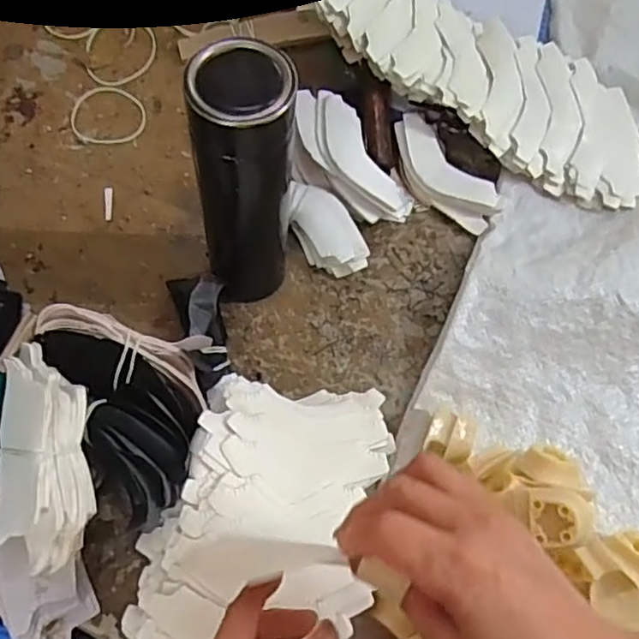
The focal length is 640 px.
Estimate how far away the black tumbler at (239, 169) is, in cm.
45.8
